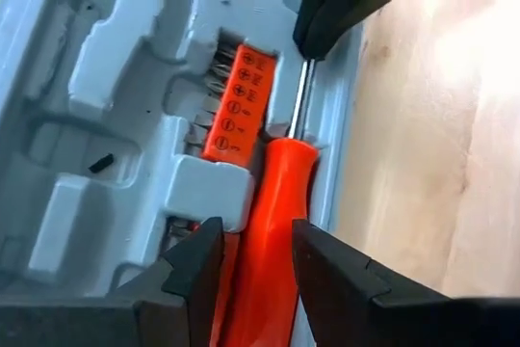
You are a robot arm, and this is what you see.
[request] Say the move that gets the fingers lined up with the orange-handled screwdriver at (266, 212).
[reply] 0.2in to the right; 0.2in up
